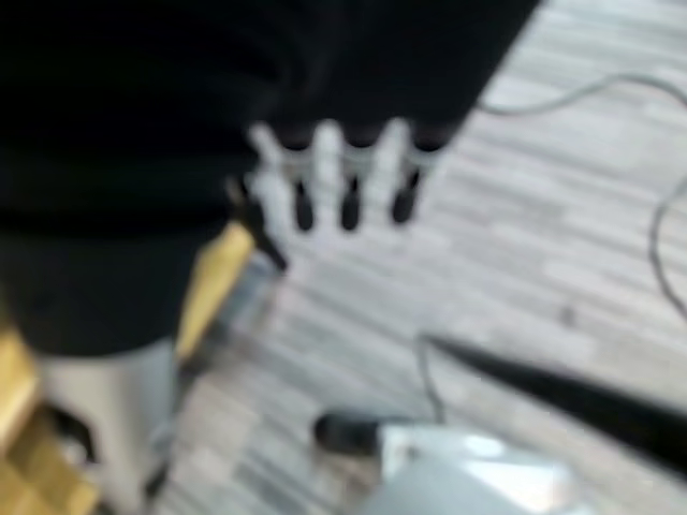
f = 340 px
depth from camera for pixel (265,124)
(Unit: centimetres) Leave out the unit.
9.6
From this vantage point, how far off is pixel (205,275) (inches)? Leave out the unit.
21.8
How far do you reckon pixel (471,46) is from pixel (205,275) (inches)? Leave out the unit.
21.1
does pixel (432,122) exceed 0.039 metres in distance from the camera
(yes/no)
Yes
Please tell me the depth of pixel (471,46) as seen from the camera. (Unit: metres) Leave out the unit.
0.072
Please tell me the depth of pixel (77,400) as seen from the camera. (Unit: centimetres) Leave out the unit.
8.5
